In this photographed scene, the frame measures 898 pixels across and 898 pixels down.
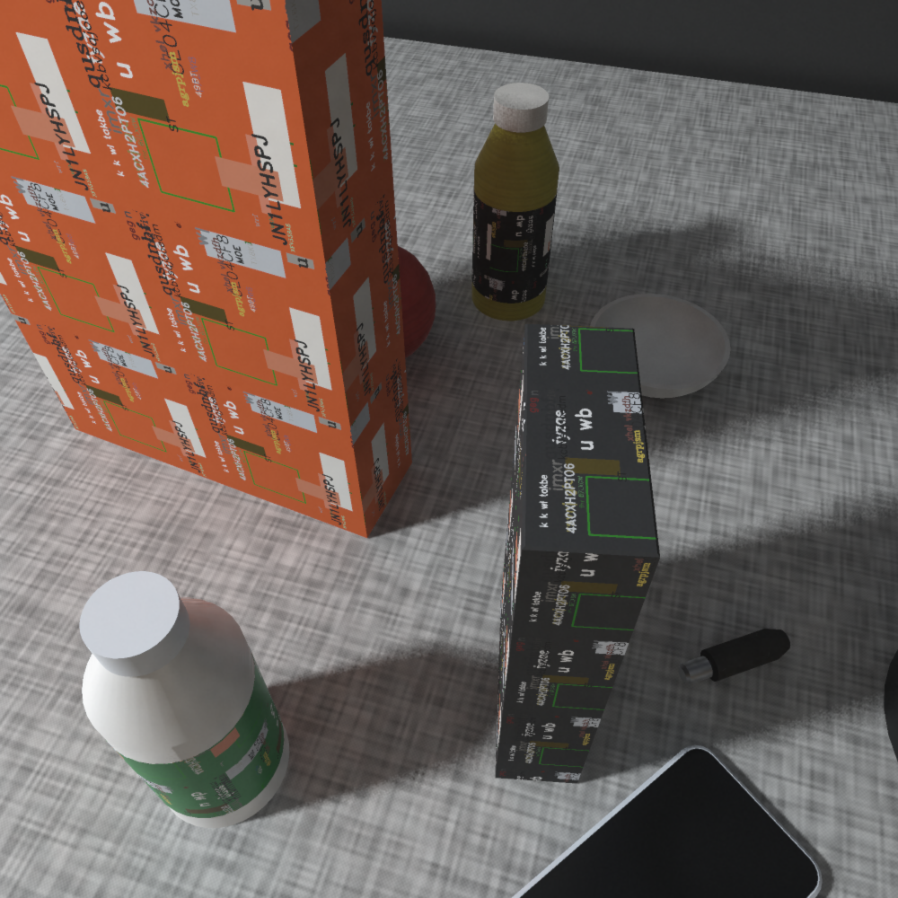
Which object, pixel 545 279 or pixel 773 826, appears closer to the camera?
pixel 773 826

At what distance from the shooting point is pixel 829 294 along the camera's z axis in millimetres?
547

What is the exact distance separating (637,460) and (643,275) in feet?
1.215

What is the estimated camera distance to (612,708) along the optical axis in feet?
1.196

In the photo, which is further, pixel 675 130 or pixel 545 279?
pixel 675 130

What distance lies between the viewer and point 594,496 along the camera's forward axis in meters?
0.215

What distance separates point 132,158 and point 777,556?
0.348 metres

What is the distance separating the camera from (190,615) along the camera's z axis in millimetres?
268

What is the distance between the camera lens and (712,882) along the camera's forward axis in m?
0.312

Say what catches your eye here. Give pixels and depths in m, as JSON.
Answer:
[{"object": "box", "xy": [571, 546], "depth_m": 0.205}]

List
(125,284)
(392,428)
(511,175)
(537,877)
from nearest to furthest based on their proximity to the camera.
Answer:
(537,877) → (125,284) → (392,428) → (511,175)

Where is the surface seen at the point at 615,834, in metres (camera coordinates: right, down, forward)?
(0.067, 0.155, 0.323)

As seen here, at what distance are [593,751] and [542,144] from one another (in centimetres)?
31.9

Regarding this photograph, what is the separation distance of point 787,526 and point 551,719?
0.205 m

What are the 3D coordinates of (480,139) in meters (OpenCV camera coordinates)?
(0.027, -0.260, 0.678)

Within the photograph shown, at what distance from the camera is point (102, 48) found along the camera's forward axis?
25.7cm

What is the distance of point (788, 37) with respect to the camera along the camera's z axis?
716mm

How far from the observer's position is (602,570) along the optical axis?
211 millimetres
